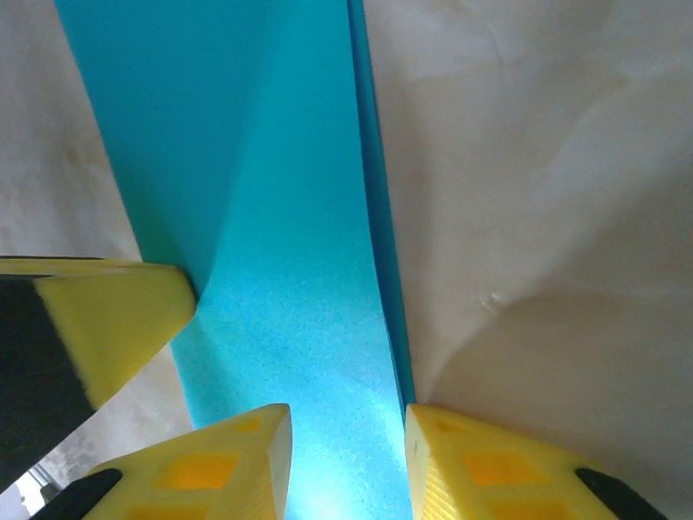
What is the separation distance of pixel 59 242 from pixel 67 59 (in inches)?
3.57

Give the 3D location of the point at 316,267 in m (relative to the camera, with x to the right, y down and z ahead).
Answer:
(-0.007, 0.001, 0.096)

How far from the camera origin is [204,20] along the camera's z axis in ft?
0.30

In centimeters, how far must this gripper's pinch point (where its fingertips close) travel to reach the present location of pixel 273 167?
5.9

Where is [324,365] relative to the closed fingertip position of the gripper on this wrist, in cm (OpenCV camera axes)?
(-0.6, -1.0, 1.3)

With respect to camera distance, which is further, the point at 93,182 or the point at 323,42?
the point at 93,182

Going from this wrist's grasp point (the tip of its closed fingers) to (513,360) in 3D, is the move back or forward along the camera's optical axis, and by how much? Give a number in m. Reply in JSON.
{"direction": "back", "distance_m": 0.018}

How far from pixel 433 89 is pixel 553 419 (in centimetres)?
6.0

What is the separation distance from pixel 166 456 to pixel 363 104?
0.223ft

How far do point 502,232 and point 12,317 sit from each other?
0.11 metres

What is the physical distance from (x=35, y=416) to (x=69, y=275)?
34mm

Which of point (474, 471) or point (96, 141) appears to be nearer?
point (474, 471)

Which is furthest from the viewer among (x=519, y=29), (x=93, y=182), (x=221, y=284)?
(x=93, y=182)

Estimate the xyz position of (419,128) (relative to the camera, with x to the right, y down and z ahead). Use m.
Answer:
(0.012, -0.023, 0.071)

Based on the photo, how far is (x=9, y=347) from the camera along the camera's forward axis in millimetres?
96

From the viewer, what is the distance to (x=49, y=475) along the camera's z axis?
1.362 feet

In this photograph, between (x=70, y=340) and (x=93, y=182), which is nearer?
(x=70, y=340)

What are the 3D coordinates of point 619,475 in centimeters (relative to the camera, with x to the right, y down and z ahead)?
(4.6, 3.5, 7.0)

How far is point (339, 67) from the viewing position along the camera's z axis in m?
0.08

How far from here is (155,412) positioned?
189mm

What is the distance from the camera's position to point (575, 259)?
6.3 centimetres

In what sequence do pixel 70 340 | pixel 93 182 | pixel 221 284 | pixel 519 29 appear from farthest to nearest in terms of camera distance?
1. pixel 93 182
2. pixel 221 284
3. pixel 70 340
4. pixel 519 29

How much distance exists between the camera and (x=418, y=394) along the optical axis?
9.1 cm

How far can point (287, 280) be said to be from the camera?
10.4cm

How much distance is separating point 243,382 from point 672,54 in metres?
0.12

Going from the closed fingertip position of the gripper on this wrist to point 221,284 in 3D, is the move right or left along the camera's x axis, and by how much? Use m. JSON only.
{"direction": "left", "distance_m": 0.037}

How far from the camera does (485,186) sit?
0.07 metres
